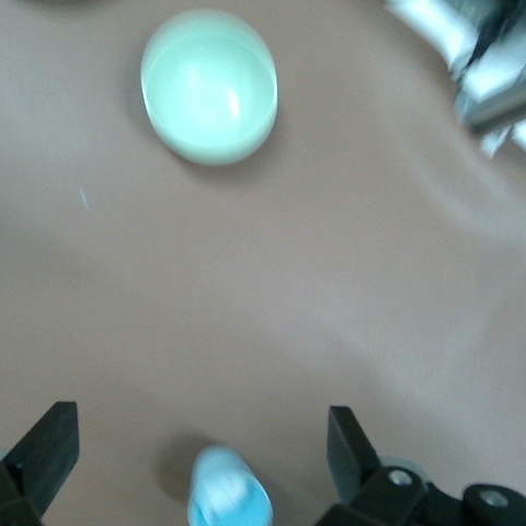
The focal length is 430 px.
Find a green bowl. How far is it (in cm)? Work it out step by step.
Location: (208, 68)
Endpoints: (143, 87), (276, 87)
Size in pixels = 276 - 143 = 133 px
Physical size ≈ 13.4 cm
Depth = focal length * physical size / size in pixels = 430 * 13.4 / 133 = 43.3 cm
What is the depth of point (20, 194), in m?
0.444
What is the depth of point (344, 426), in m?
0.133
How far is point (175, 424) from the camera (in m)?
0.470
